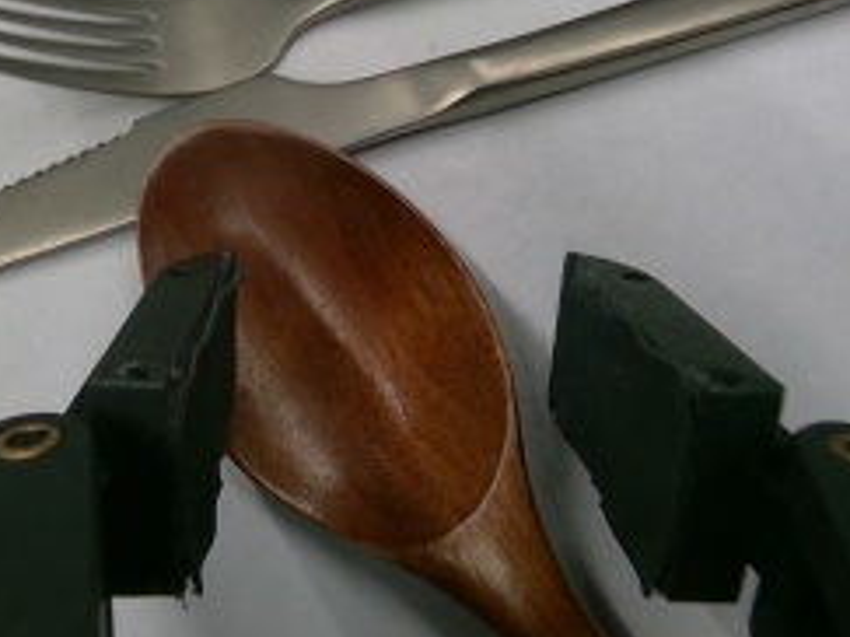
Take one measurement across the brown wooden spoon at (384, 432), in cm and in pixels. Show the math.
Real size ≈ 6.5 cm
Edge pixels: (233, 123), (470, 607)
Size in the image = sqrt((470 - 233)^2 + (607 - 123)^2) = 539 px
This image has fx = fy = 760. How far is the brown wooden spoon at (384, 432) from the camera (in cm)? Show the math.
Distance = focal length * real size / size in the image = 760 * 6.5 / 539 = 9.2 cm
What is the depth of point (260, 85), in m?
0.134
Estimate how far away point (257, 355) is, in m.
0.095
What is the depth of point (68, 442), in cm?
6.3
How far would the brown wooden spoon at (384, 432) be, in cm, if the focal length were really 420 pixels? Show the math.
Distance = focal length * real size / size in the image = 420 * 6.5 / 539 = 5.1 cm
